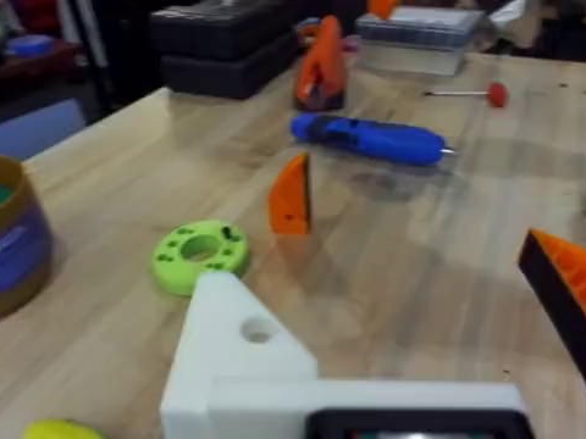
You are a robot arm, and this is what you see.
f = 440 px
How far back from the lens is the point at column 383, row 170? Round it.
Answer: 55 cm
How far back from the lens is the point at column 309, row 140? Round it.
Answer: 61 cm
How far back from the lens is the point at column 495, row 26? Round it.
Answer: 150 cm
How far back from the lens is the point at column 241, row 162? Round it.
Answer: 58 cm
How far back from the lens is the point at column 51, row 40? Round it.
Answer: 146 cm
